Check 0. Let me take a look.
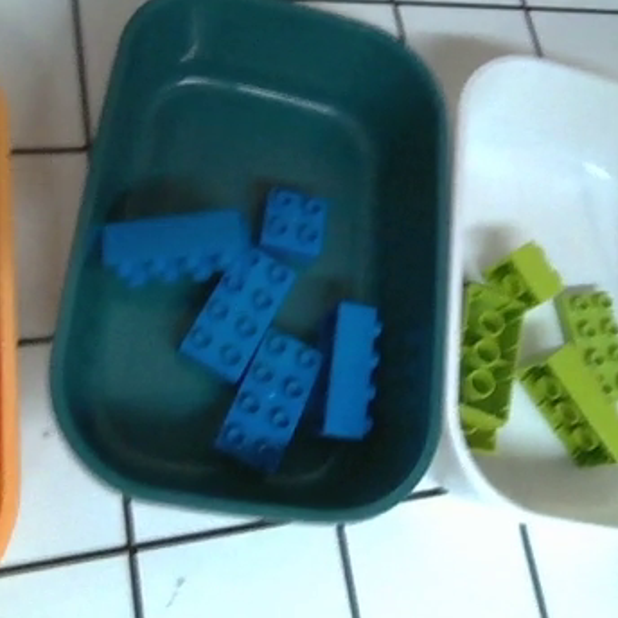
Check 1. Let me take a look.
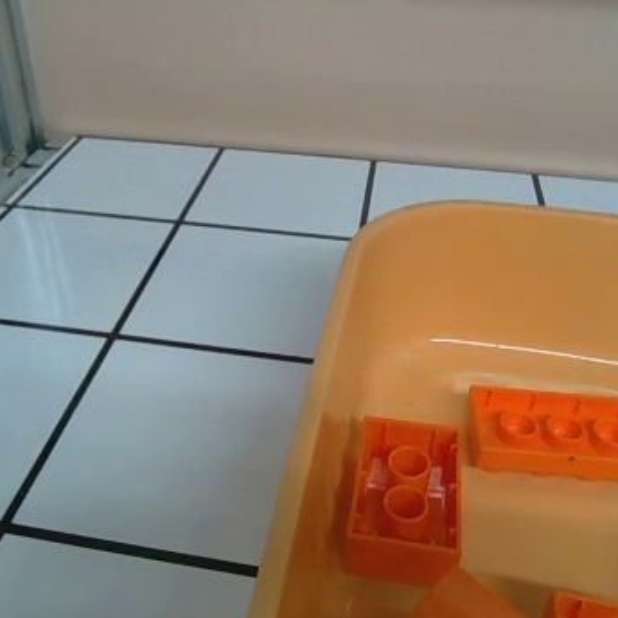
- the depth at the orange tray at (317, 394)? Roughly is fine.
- about 19 centimetres
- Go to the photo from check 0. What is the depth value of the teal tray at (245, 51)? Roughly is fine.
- about 38 centimetres
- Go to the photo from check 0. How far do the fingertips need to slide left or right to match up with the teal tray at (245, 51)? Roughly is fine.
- left 2 centimetres
